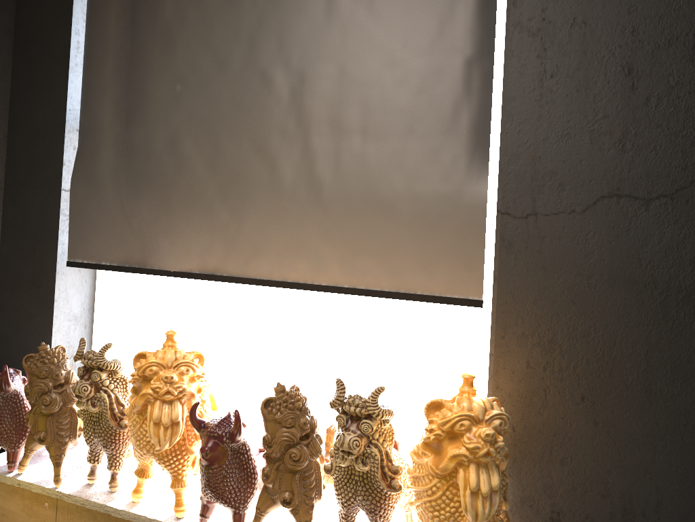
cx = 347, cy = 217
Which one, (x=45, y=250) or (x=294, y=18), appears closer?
(x=294, y=18)

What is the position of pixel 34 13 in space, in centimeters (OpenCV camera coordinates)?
(-174, -113, 333)

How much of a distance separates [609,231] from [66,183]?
106 inches

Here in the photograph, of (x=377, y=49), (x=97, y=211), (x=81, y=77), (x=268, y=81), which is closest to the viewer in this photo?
(x=377, y=49)

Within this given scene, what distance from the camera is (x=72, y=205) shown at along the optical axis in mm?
3162

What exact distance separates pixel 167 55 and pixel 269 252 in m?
1.11

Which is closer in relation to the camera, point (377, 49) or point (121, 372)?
point (121, 372)

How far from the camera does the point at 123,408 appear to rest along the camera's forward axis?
2.28 meters

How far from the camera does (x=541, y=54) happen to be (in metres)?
2.08

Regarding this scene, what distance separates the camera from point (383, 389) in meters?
1.82

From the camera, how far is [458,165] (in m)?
2.39

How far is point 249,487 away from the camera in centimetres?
201

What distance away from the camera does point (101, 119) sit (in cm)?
311

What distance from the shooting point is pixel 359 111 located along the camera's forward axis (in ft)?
8.43

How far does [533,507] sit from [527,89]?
4.68ft

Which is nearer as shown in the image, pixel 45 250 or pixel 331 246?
pixel 331 246

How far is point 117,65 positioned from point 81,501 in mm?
2043

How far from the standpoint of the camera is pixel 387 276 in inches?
98.0

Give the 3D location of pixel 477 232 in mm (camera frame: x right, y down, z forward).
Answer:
(508, 57, 2347)

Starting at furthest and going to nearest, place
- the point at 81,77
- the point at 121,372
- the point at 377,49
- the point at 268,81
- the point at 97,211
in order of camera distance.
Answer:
the point at 81,77
the point at 97,211
the point at 268,81
the point at 377,49
the point at 121,372

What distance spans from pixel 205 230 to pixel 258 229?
0.28m

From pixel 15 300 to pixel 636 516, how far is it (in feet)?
10.2

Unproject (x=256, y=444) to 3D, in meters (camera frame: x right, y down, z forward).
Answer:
(-0.42, 1.05, 2.78)
